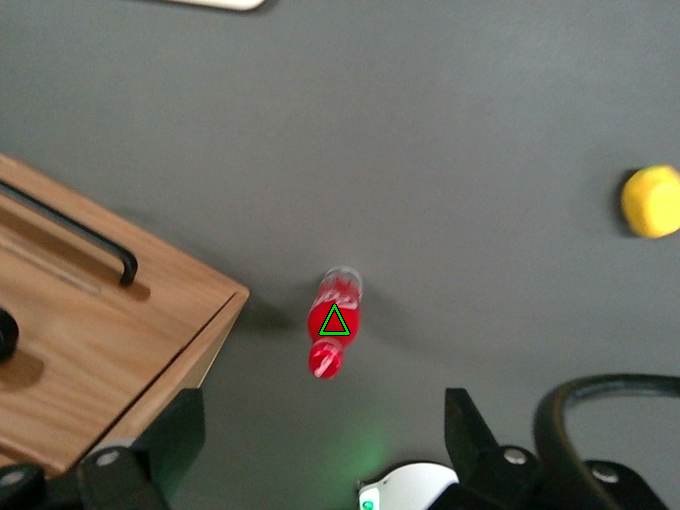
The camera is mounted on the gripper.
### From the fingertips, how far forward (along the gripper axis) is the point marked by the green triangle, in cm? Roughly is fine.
24 centimetres.

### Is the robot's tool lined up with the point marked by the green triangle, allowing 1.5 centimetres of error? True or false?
False.

